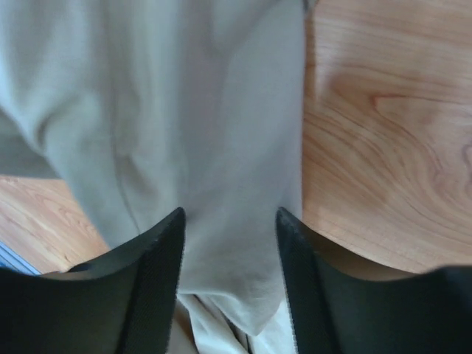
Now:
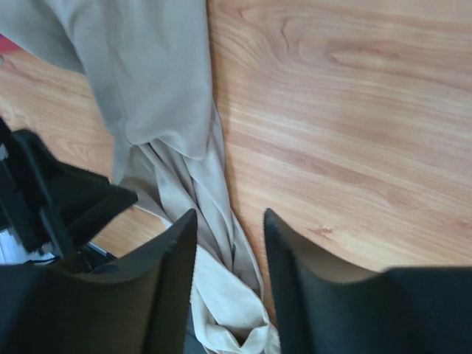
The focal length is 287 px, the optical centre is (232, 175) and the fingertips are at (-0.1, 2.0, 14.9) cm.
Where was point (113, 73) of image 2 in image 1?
[124, 195]
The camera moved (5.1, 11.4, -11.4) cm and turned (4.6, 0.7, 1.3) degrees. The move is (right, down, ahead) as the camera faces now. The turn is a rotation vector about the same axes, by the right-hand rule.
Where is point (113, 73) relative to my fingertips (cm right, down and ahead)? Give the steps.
Match in image 1: (124, 195)
Lens distortion: small
With the camera's turn undone = (124, 195) rotated by (-4.6, -0.7, -1.3) degrees = (120, 221)
Shift in y = 221 − 73 = 148 px
Pixels from centre = 221 − 175 = 46 px
Depth = (focal length × move down − pixels from centre × move ahead) ÷ shift = (287 × 11.4 − 46 × (-11.4)) ÷ 148 = (3271.8 − (-524.4)) ÷ 148 = 3796.2 ÷ 148 = 25.6 cm
Right of the camera = (x − centre x) × depth ÷ focal length = (113 − 232) × 25.6 ÷ 287 = -10.6 cm
Down from the camera = (y − centre y) × depth ÷ focal length = (73 − 175) × 25.6 ÷ 287 = -9.1 cm
Offset = (right, down, depth) − fingertips = (-10.6, -9.1, 25.6) − (-0.1, 2.0, 14.9) = (-10.5, -11.1, 10.7) cm
Between the fingers? no
